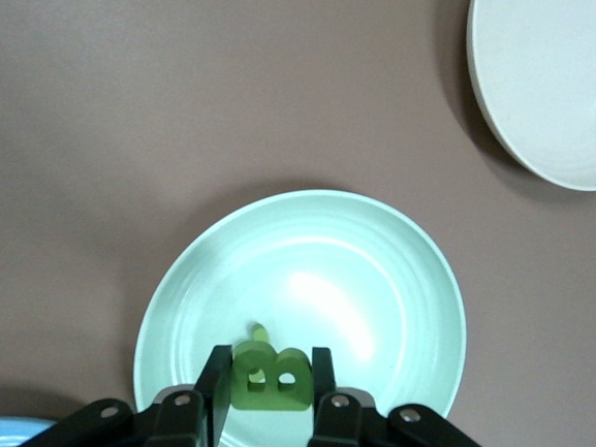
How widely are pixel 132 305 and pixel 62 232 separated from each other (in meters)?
0.054

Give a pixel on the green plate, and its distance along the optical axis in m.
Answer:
(376,279), 0.258 m

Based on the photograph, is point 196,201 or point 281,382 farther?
point 196,201

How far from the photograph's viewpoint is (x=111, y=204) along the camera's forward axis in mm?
219

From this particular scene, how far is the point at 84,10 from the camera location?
0.208m

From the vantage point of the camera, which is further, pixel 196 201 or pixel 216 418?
pixel 196 201

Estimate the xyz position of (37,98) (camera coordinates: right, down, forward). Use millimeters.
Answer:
(-134, -65, 206)

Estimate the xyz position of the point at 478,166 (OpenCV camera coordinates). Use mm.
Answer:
(125, -39, 278)

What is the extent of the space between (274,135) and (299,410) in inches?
6.11

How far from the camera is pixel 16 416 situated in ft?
0.706

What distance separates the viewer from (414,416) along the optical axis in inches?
4.22

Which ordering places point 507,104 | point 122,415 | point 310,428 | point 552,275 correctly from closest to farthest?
point 122,415 → point 310,428 → point 507,104 → point 552,275

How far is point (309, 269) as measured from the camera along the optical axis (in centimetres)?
24.7

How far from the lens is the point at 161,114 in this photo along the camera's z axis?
0.728 feet

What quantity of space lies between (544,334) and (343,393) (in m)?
0.258

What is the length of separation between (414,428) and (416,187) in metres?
0.188

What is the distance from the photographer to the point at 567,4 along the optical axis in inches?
11.10

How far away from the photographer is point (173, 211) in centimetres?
22.8
